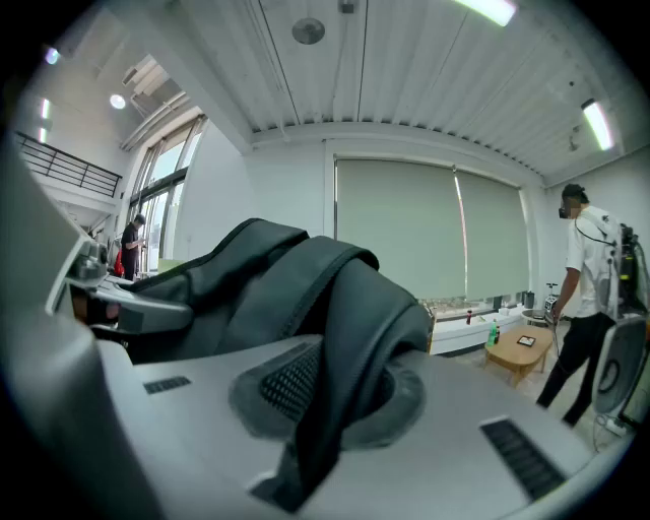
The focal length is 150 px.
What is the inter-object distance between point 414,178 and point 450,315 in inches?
75.27

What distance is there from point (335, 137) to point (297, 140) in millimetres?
474

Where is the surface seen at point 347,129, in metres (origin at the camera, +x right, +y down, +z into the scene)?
(0.239, -1.546, 1.485)

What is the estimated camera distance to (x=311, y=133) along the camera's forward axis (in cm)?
151.5

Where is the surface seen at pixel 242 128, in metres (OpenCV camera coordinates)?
(-1.017, -1.566, 1.348)

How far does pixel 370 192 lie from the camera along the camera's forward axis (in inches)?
67.93

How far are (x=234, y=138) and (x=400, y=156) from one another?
6.777 ft

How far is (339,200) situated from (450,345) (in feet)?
7.37

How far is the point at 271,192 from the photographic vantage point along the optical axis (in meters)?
1.65

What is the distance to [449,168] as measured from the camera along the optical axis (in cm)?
161.2

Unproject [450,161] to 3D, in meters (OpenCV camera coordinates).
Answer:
(1.650, -1.318, 1.520)

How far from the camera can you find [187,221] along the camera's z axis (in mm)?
1752

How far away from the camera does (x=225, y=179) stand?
171.2cm

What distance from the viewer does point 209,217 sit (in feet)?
5.62

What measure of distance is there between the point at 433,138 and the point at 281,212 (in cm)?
210.2

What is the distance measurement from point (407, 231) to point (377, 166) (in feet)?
2.99

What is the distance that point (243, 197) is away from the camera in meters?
1.68

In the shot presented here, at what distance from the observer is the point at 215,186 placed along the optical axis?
5.654ft
